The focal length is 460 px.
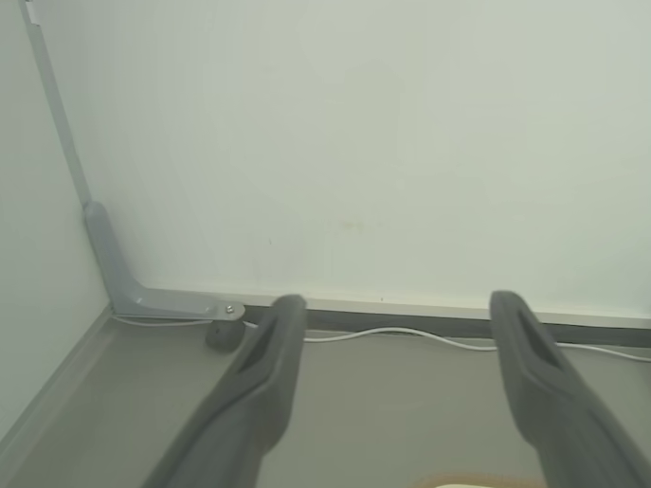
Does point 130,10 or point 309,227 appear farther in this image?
point 309,227

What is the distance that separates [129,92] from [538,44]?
0.536 m

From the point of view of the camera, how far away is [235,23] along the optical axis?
60.4 centimetres

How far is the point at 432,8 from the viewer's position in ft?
1.812

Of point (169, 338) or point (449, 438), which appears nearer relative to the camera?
point (449, 438)

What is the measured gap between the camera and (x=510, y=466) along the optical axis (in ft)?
1.915

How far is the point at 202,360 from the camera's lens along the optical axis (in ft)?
2.618

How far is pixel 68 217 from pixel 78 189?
4.5 centimetres

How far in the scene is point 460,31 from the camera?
1.834ft

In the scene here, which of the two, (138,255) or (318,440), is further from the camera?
(138,255)

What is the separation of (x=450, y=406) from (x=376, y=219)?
0.313 meters

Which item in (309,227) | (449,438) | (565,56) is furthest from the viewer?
(309,227)

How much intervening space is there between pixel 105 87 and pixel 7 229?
0.725 feet

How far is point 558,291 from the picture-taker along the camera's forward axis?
2.421 ft

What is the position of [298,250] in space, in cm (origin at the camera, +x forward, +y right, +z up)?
(77.7, -3.9, -1.0)

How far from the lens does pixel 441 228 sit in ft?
2.335

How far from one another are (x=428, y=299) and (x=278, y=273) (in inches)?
10.31

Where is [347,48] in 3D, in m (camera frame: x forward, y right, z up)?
(0.596, 0.030, 0.244)

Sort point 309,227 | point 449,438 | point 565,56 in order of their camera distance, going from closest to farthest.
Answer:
point 565,56
point 449,438
point 309,227

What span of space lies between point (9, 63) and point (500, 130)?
23.51 inches

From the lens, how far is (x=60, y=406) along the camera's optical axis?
28.61 inches

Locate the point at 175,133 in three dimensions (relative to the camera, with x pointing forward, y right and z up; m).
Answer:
(0.696, -0.203, 0.154)

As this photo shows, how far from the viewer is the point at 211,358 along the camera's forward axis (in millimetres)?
799
